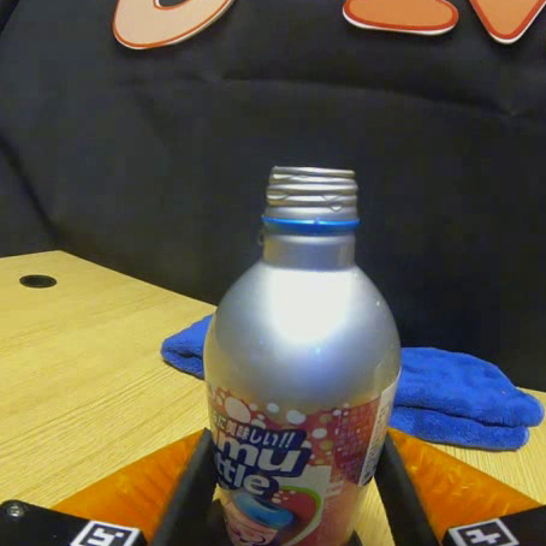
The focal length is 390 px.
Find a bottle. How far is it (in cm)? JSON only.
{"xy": [302, 344], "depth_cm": 9.4}
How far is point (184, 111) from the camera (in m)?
0.41
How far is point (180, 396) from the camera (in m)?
0.28
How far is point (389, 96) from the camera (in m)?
0.32
